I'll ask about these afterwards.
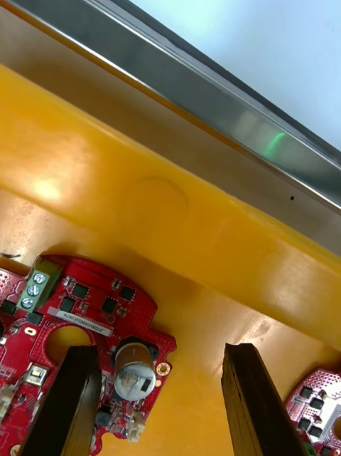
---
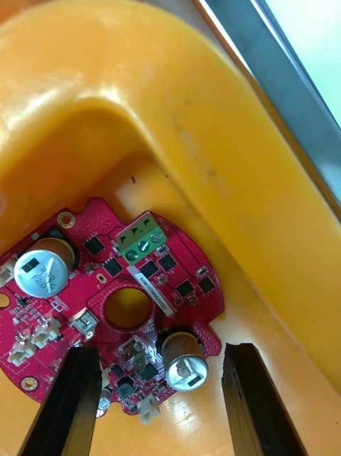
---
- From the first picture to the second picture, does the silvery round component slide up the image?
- Yes.
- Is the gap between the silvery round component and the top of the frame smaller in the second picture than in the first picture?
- Yes.
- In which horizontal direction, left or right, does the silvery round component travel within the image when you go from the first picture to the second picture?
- Left.
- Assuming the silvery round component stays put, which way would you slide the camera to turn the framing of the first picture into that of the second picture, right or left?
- Right.
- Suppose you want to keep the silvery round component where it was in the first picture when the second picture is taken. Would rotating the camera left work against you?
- No.
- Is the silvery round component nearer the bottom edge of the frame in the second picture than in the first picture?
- No.
